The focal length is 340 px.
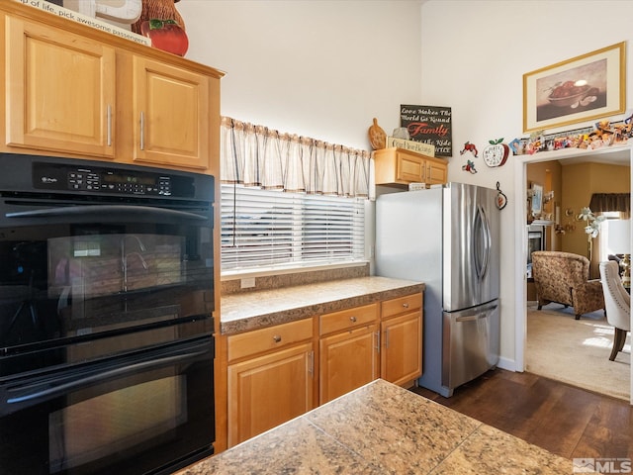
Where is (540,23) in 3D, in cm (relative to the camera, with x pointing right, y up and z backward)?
(213, 204, -321)

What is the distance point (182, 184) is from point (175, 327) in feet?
2.18

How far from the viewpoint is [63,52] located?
1316 mm

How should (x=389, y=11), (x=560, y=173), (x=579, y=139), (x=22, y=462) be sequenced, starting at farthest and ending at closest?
(x=560, y=173)
(x=389, y=11)
(x=579, y=139)
(x=22, y=462)

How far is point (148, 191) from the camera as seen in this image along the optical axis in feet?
4.90

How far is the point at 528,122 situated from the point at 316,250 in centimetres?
242

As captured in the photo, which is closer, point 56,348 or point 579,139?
point 56,348

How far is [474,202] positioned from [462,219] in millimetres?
253

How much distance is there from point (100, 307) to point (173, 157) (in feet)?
2.38

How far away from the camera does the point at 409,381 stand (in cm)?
296

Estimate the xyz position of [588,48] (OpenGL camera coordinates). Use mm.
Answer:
(2382, 1647, -2941)

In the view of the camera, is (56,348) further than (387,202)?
No

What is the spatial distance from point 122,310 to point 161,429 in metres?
0.59

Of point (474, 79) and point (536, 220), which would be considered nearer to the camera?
point (474, 79)

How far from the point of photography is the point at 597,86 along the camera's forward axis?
2.89 meters

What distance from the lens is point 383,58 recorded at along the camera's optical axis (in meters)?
3.58

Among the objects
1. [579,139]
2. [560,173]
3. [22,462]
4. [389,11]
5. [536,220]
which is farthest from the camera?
[560,173]

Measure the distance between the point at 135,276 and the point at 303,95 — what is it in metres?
2.12

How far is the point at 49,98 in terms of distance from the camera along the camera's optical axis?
4.22 ft

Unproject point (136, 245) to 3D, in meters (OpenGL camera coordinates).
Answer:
(-0.77, -0.04, -1.45)

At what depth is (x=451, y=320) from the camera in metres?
2.84

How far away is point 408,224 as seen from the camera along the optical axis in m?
3.11

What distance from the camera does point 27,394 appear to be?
4.01 ft
